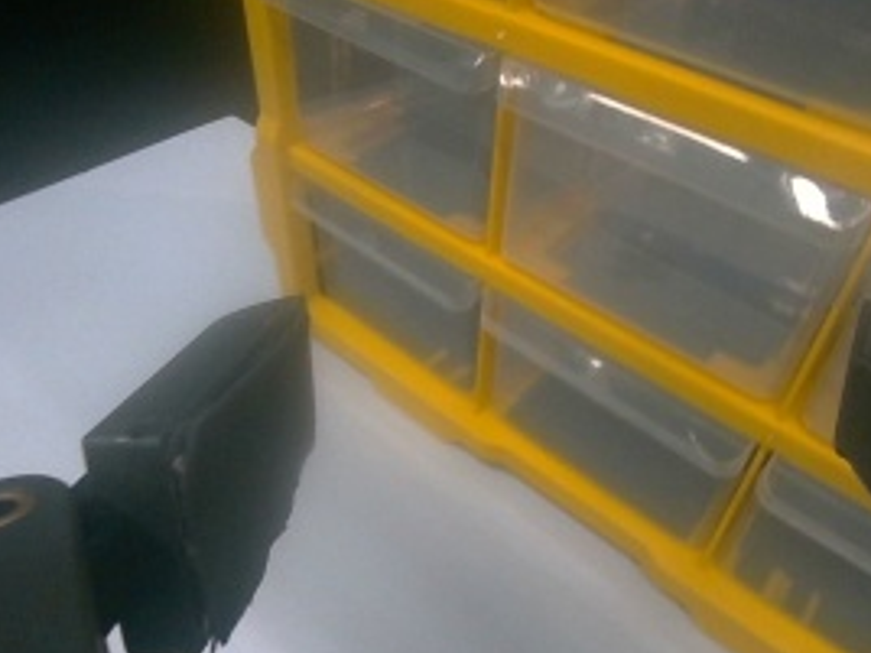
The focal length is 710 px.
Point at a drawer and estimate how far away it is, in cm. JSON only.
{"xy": [687, 232], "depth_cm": 21.9}
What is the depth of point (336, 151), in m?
0.317
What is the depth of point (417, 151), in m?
0.283
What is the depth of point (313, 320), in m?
0.384
